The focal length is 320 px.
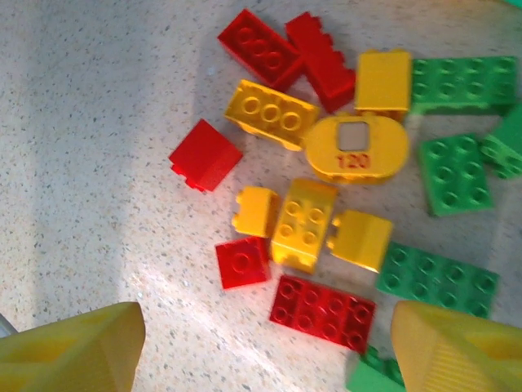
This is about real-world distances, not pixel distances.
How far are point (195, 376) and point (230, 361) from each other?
0.099 ft

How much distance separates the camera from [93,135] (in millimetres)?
288

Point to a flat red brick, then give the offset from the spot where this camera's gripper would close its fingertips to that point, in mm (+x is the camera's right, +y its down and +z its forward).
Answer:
(324, 311), offset (38, 37, 109)

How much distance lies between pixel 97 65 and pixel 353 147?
251 millimetres

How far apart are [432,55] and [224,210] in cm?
19.0

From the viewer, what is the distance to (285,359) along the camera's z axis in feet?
0.732

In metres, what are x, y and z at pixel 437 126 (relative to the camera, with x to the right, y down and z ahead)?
(0.122, -0.051, 0.220)

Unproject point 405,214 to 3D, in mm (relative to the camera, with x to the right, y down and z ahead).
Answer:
(98, 10, 218)

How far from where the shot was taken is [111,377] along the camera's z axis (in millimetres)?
74

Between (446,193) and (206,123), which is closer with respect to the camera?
(446,193)

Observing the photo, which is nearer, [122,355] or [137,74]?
[122,355]

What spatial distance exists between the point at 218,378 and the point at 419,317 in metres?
0.198

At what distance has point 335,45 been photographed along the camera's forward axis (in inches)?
9.67

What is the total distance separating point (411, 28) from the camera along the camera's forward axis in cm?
23.4

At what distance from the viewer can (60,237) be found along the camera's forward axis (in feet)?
0.921

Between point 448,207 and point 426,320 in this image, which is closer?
point 426,320

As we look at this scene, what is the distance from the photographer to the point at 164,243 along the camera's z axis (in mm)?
257

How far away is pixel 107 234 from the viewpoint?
0.270 m
